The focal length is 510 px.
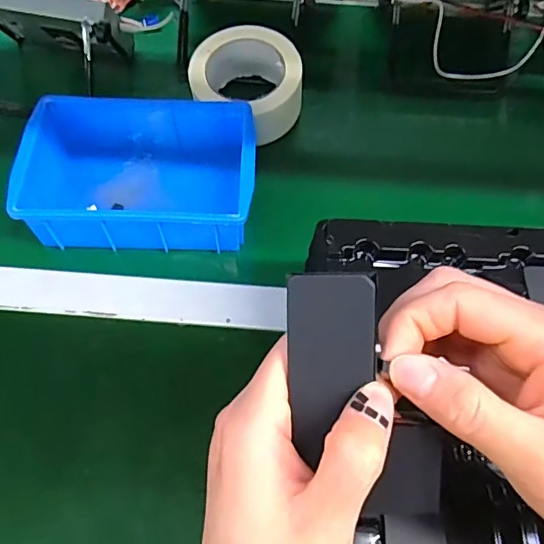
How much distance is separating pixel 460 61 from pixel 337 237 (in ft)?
1.777

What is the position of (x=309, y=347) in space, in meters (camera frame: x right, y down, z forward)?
(0.014, 0.028, 0.192)

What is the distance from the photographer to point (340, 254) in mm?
324

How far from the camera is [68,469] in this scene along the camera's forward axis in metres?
0.401

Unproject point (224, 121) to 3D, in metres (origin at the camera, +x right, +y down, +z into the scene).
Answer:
(-0.046, -0.145, 0.491)

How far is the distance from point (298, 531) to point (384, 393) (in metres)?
0.056

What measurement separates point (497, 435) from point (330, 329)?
0.218 ft

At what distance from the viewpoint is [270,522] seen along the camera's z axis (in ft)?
0.575

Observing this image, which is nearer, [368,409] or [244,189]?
[368,409]

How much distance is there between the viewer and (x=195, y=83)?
0.500 m

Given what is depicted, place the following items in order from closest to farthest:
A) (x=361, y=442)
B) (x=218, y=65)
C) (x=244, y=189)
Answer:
(x=361, y=442), (x=244, y=189), (x=218, y=65)

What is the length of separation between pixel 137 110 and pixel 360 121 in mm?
243

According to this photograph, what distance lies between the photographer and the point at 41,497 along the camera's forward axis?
1.279 ft

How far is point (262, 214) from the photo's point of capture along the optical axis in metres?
0.528

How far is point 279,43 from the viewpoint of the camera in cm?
50.9

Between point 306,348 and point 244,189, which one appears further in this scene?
point 244,189

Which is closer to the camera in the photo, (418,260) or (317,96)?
(418,260)

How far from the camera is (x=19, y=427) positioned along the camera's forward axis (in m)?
0.406

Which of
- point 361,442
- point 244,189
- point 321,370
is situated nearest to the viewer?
point 361,442

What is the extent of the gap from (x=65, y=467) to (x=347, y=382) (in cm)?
30.4

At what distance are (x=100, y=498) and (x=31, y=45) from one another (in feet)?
1.659

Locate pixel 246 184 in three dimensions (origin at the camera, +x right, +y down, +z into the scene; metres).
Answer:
(-0.021, -0.075, 0.436)

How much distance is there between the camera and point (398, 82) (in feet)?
1.878
